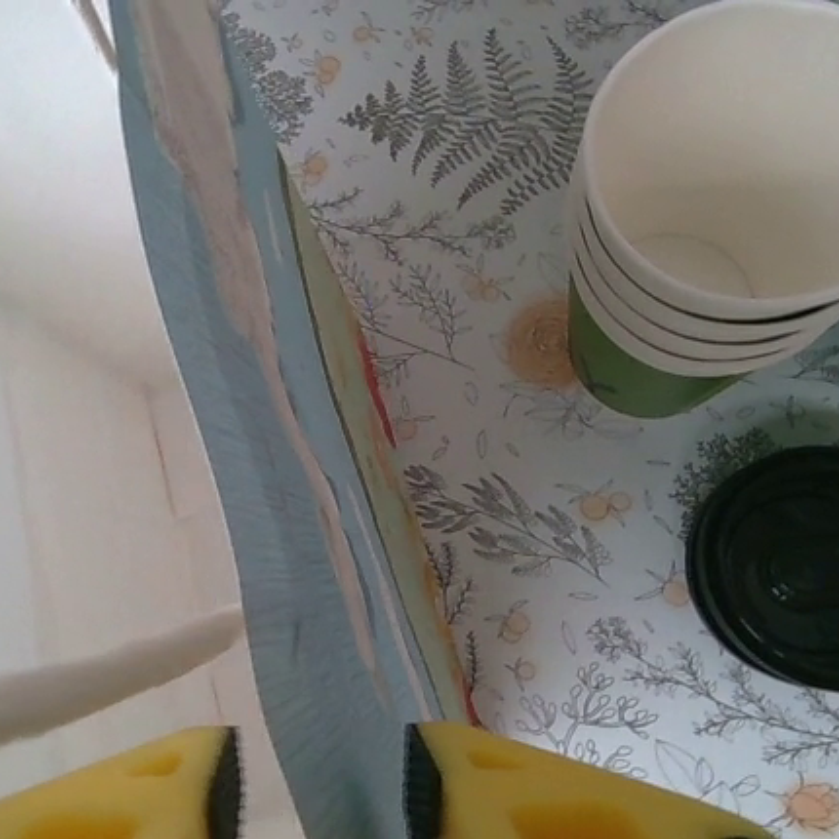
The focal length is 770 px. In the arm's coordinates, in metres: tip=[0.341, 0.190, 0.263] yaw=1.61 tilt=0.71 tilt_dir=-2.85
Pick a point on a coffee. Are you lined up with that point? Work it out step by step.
Coffee: pixel (818, 566)
Going straight down, the gripper lands at: (437, 685)
Gap right in the image ≈ 0.149 m
Gap up in the image ≈ 0.043 m
Image right, in the arm's axes = (cos(yaw), sin(yaw)) = (cos(1.61), sin(1.61)) = (-0.039, 0.999)
Image up, in the arm's axes = (-sin(yaw), cos(yaw)) = (-0.999, -0.039)
Move = gap right × image right + gap up × image up = 0.149 × (-0.039, 0.999) + 0.043 × (-0.999, -0.039) = (-0.049, 0.147) m
Target = tip + move = (0.341, 0.190) + (-0.049, 0.147) = (0.292, 0.337) m
Length of the move = √((-0.049)² + 0.147²) = 0.155 m
Lined up (within 0.02 m)? 0.155 ≥ 0.02, so no
